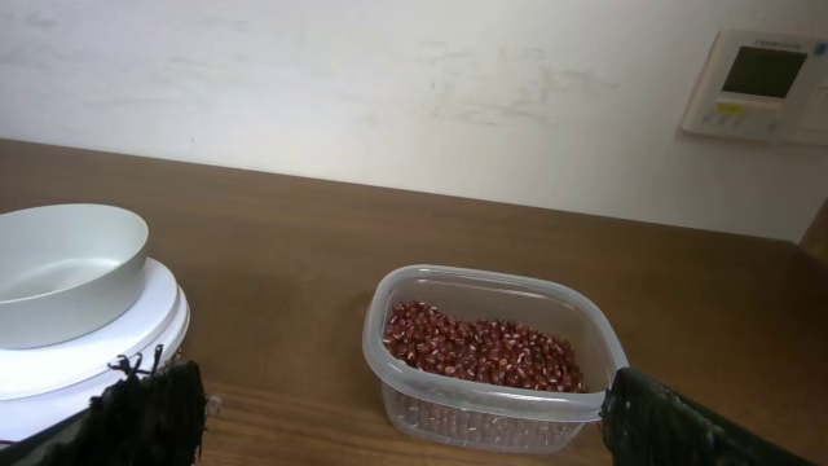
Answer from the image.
How far is it from the fingertips to the bowl at pixel (73, 245)? Answer: 34.6 centimetres
